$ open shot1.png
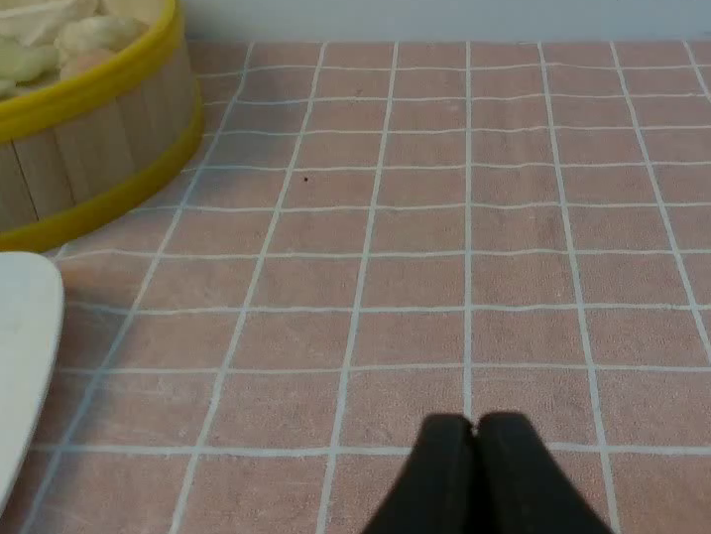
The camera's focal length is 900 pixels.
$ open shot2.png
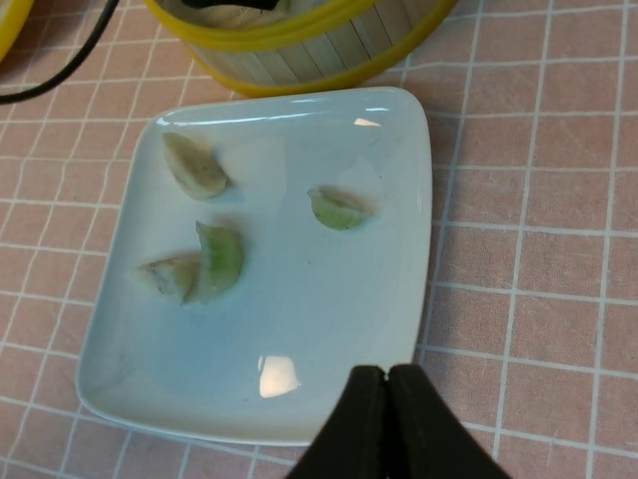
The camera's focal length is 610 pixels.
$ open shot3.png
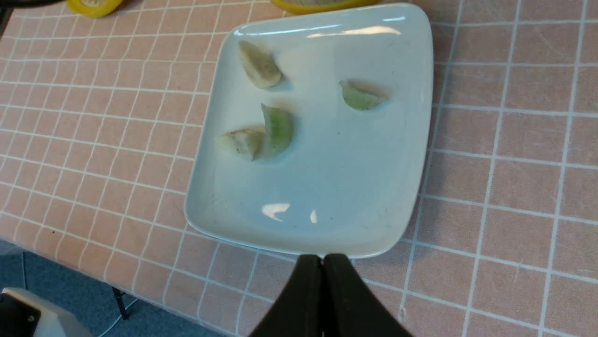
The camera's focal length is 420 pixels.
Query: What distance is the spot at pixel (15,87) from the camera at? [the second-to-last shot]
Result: 611 mm
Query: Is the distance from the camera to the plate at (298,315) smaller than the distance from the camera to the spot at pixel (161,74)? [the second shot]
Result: yes
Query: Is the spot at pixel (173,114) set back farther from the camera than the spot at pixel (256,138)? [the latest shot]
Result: yes
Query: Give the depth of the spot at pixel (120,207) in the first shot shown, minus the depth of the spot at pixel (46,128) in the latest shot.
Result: -170 mm
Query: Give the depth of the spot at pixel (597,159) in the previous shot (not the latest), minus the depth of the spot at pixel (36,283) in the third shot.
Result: -1317 mm
